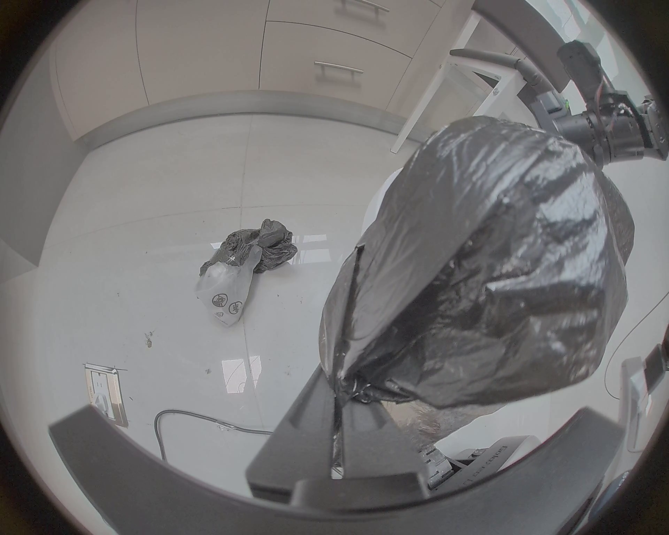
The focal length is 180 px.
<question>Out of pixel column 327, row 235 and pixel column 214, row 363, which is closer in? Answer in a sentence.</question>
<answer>That would be pixel column 214, row 363.</answer>
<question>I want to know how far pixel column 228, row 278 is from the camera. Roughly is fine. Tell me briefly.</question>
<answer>About 23 cm.</answer>
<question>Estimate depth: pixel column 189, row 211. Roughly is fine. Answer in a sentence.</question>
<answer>Its depth is about 32 cm.</answer>
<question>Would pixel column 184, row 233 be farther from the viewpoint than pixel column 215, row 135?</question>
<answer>No.</answer>
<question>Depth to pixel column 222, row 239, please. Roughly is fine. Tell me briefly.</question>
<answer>Roughly 32 cm from the viewpoint.</answer>
